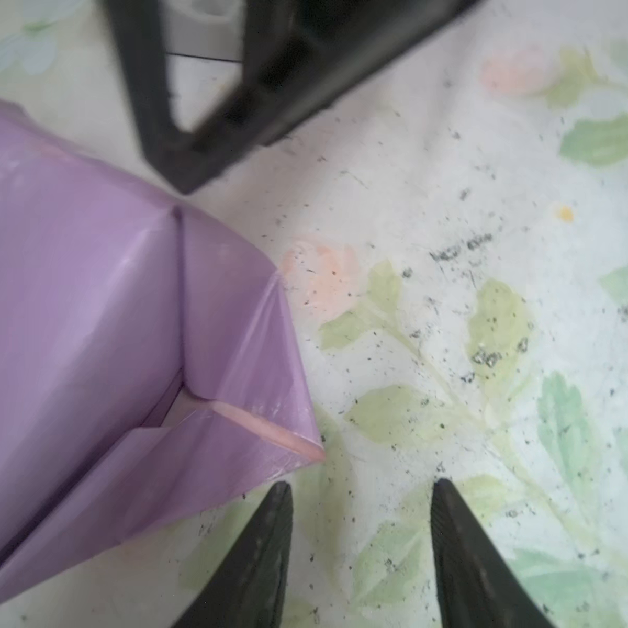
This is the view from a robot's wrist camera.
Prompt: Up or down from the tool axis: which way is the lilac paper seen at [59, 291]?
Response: up

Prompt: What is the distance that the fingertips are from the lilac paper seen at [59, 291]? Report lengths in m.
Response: around 0.111m

